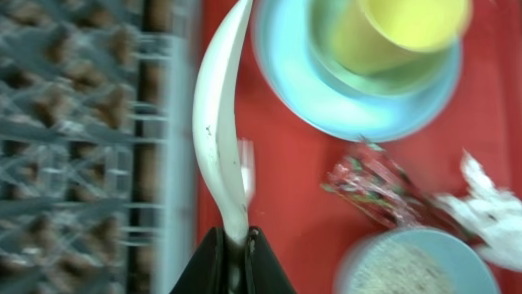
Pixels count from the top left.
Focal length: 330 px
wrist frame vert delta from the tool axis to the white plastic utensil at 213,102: 1.5 inches up.
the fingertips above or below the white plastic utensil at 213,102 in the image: Below.
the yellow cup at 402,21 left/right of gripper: Right.
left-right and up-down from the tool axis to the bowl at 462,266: 7.0 inches to the right, 5.4 inches down.
